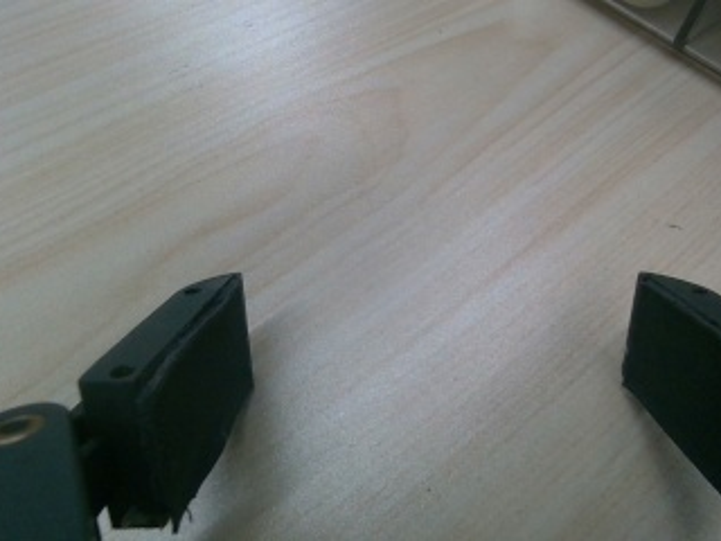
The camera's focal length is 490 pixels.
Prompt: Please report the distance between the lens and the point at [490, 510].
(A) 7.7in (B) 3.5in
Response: (B) 3.5in

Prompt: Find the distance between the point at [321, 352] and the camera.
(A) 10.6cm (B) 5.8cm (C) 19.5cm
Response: (A) 10.6cm

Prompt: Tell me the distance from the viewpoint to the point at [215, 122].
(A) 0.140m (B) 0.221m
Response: (A) 0.140m

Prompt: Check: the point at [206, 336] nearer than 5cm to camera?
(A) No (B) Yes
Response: (A) No

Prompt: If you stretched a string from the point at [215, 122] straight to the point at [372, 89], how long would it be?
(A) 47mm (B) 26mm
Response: (A) 47mm

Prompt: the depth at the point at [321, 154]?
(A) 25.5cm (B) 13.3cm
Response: (B) 13.3cm

